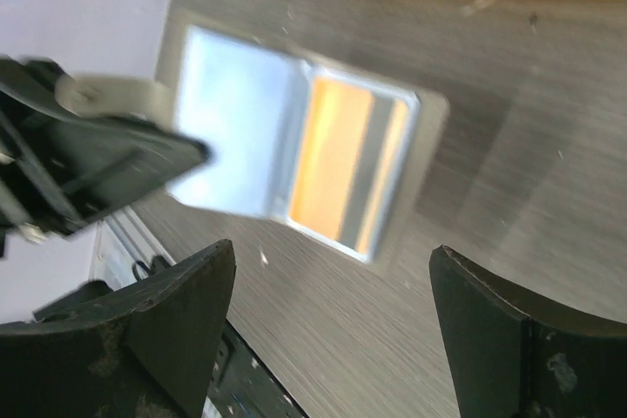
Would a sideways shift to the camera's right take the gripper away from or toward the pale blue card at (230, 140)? away from
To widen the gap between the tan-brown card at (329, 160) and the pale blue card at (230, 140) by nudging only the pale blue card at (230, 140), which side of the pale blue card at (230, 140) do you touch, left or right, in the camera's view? right
